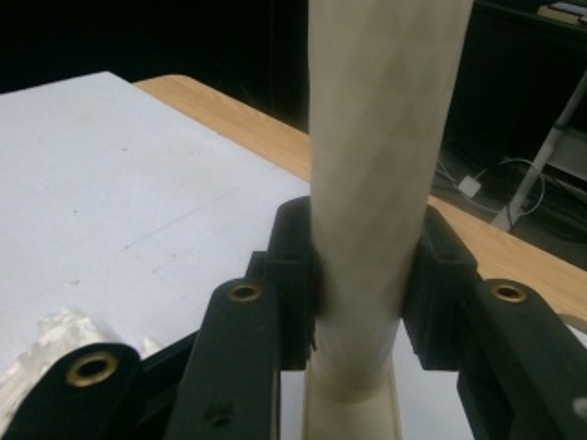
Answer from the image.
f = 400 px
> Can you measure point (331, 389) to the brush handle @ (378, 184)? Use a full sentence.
Going straight from point (331, 389) to the brush handle @ (378, 184) covers 7.0 cm.
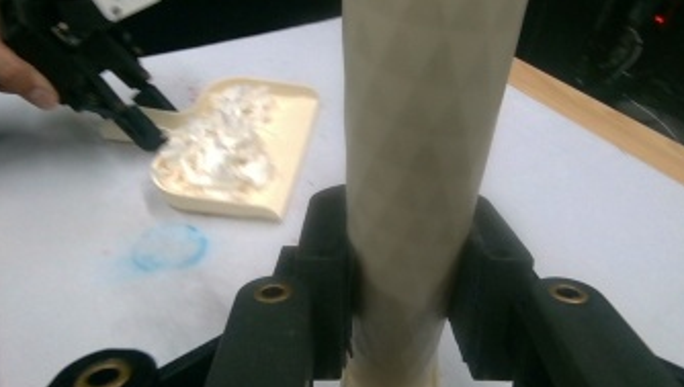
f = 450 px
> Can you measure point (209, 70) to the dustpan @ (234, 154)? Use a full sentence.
Going straight from point (209, 70) to the dustpan @ (234, 154) covers 18.8 cm.
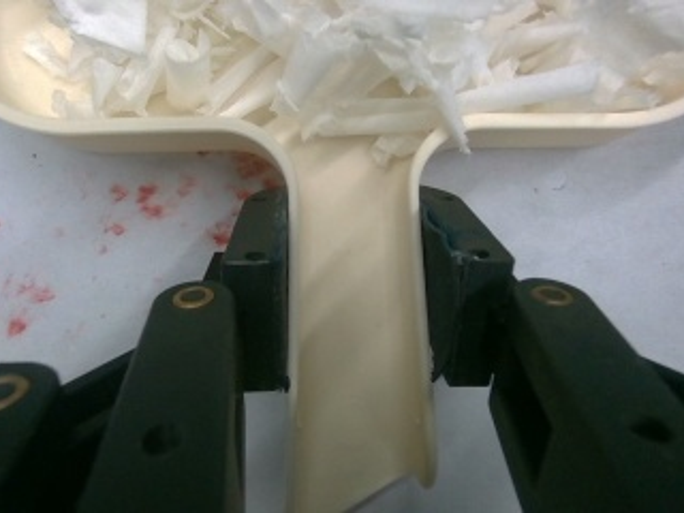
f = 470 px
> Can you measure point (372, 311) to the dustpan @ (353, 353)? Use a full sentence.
Going straight from point (372, 311) to the dustpan @ (353, 353) covers 1.0 cm.
